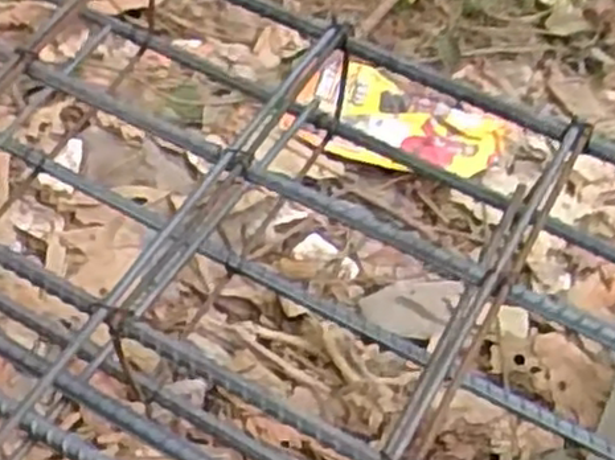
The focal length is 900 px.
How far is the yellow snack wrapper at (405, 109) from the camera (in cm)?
77.2
